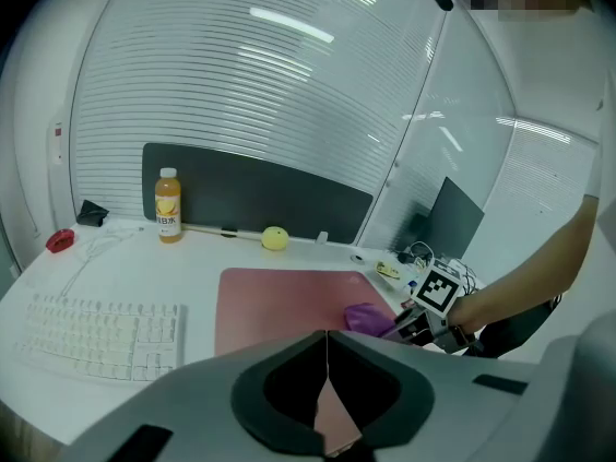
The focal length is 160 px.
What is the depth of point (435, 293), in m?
0.233
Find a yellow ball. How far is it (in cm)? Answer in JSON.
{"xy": [275, 239], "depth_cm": 48.5}
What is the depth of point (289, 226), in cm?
57.9
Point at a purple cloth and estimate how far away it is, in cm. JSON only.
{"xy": [365, 319], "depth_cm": 35.0}
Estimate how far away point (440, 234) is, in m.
0.764
